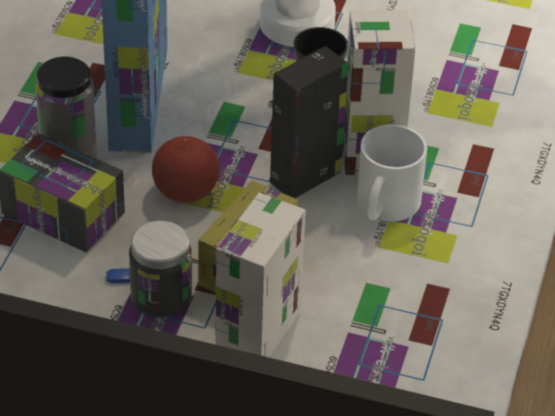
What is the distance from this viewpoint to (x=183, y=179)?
2247mm

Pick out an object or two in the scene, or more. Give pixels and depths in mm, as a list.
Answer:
- mug [391,172]: 2230 mm
- jar [160,269]: 2106 mm

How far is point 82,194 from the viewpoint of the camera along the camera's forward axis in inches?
86.67

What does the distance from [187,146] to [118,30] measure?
6.39 inches

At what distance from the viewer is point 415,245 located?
225.7 cm

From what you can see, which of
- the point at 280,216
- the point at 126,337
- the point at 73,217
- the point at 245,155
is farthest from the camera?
the point at 245,155

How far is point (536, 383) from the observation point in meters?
3.29

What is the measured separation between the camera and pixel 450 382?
210.3 cm

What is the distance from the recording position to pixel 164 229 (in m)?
2.13

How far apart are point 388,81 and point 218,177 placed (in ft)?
0.78

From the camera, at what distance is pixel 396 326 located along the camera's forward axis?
2.16m

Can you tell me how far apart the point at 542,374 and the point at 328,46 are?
1090 millimetres

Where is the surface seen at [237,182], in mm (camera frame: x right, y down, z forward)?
(-50, -32, 2328)

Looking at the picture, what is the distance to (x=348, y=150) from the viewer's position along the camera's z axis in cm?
231.3

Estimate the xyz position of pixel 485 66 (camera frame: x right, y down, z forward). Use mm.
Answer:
(277, -189, 2504)

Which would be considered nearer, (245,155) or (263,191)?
(263,191)

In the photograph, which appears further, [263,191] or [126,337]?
[263,191]

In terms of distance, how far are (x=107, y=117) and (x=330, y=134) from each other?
0.919 ft
